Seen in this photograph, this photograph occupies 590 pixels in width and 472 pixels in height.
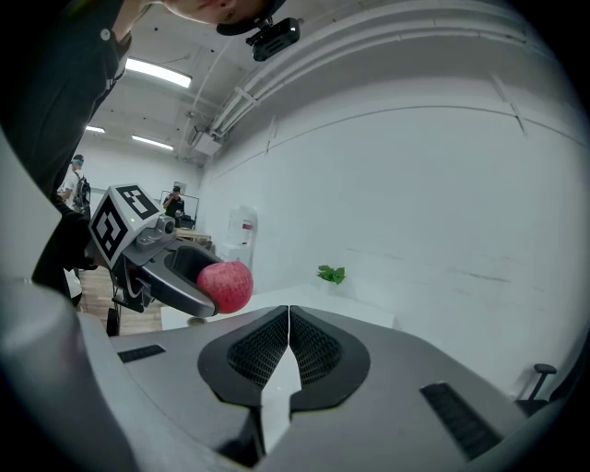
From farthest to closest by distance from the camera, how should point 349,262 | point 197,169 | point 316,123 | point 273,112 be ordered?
point 197,169, point 273,112, point 316,123, point 349,262

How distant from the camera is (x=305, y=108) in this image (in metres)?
1.28

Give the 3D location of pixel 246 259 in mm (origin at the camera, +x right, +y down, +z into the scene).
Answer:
(-555, 260, 1549)

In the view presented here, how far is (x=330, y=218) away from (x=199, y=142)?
3366mm

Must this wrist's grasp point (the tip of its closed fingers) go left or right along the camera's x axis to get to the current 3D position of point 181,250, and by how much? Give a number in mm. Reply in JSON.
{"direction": "left", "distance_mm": 165}

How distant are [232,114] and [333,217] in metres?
2.24

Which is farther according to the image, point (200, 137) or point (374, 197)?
point (200, 137)

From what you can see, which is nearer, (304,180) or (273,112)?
(304,180)

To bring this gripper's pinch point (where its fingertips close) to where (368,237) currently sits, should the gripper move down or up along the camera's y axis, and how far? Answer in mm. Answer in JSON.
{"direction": "up", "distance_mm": 51}

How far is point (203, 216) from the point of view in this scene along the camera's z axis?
319.5 cm

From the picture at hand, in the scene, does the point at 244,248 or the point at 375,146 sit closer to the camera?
the point at 375,146

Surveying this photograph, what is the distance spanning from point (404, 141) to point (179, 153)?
17.210 feet

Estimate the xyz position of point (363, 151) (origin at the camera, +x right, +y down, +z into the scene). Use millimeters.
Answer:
(498, -617, 855)

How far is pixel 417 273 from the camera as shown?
1.982ft

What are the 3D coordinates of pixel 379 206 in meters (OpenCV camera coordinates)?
(0.525, -0.187, 0.778)

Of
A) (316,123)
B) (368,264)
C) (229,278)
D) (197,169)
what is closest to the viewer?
(229,278)

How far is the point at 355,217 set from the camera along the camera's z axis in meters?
0.88

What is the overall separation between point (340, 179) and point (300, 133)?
2.621 feet

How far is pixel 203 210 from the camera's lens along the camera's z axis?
3261 millimetres

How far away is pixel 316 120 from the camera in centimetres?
116.1

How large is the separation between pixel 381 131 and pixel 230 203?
2200 mm

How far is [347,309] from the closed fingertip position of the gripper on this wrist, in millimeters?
721

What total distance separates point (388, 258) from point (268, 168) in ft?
5.03

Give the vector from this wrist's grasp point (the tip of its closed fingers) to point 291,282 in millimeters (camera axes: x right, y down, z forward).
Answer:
(-19, 340, 1061)

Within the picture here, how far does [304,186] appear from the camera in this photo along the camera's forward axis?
1.18 m

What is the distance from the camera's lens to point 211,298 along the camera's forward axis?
134 millimetres

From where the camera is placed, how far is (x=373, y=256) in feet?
2.54
